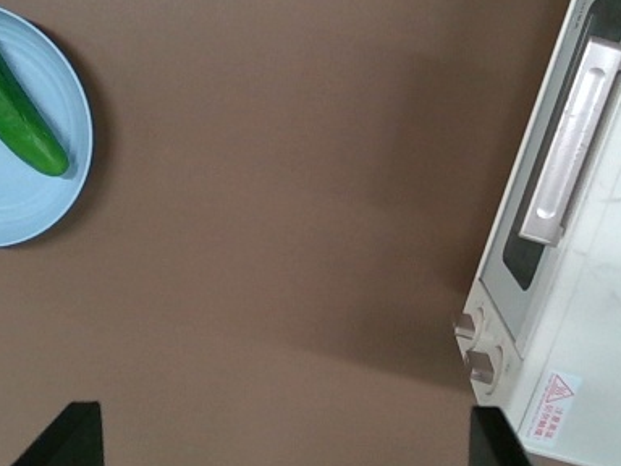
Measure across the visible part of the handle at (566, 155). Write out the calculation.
Physical size: about 13.2 cm
Opposite edges: (534, 240), (610, 42)
Apparent size = sqrt((610 - 534)^2 + (240 - 42)^2) = 212 px
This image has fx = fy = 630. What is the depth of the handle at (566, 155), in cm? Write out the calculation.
Depth = focal length * physical size / apparent size = 630 * 13.2 / 212 = 39.2 cm
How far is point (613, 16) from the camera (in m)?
0.429
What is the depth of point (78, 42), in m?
0.570
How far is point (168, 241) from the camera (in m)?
0.612
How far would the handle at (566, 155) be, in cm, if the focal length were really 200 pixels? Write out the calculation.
Depth = focal length * physical size / apparent size = 200 * 13.2 / 212 = 12.5 cm
